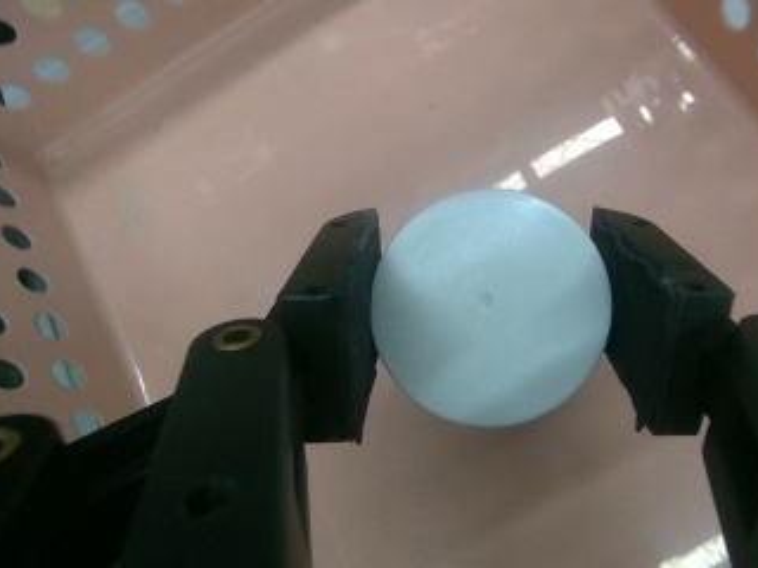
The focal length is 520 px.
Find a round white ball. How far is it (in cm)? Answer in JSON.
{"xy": [489, 308], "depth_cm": 8.1}
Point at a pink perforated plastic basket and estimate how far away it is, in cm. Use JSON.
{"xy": [110, 152], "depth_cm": 17.1}
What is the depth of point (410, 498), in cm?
13.6
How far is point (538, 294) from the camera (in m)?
0.08
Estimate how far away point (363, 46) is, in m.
0.16
